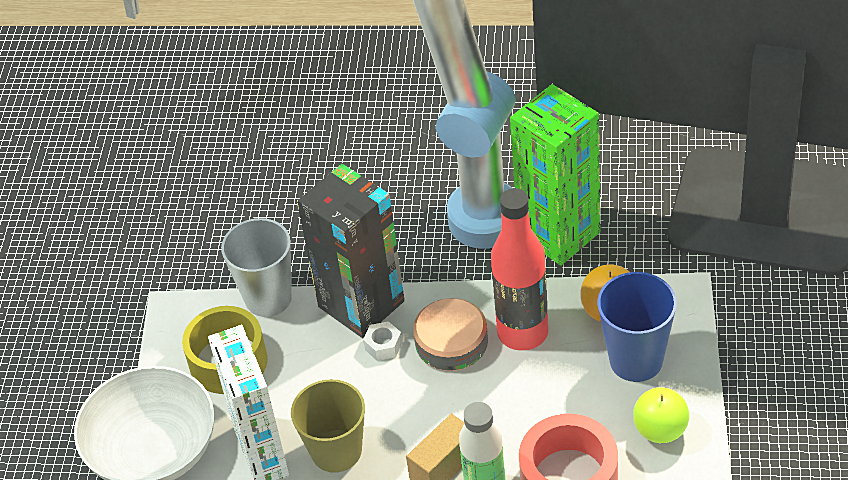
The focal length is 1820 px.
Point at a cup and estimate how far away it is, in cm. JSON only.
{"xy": [636, 312], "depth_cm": 206.2}
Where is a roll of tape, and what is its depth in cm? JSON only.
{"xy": [213, 325], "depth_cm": 212.6}
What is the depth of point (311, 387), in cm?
199.2
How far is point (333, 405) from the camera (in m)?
2.017
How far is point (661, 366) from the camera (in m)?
2.062
